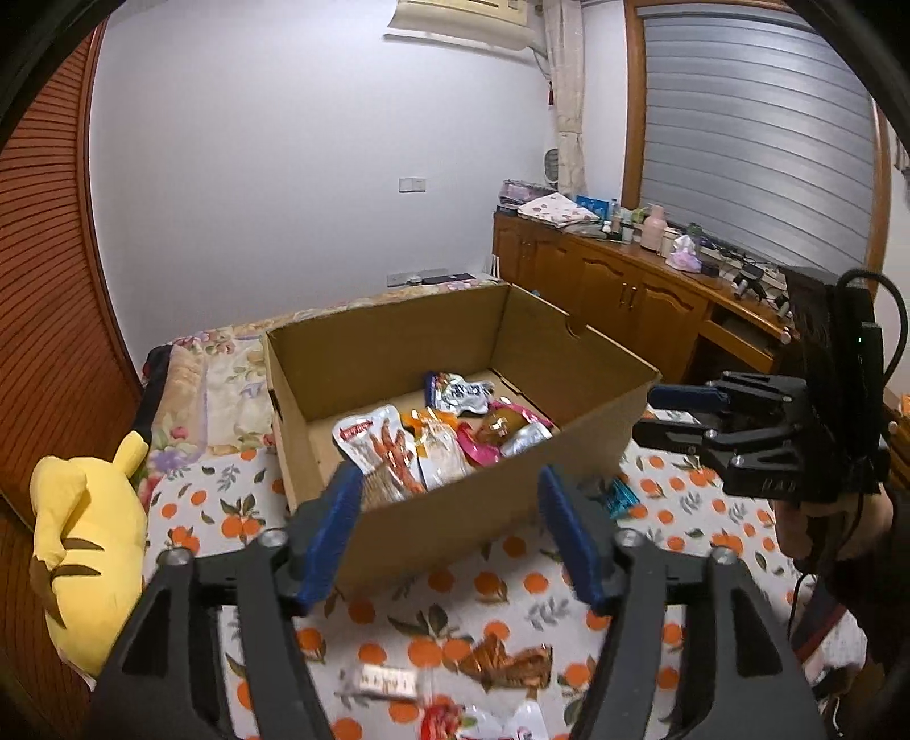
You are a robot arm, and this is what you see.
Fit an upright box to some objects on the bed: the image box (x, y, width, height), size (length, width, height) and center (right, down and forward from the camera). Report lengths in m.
brown snack wrapper: [476, 406, 52, 41], [0.050, 0.033, 0.035], [0.046, 0.067, 0.364] m

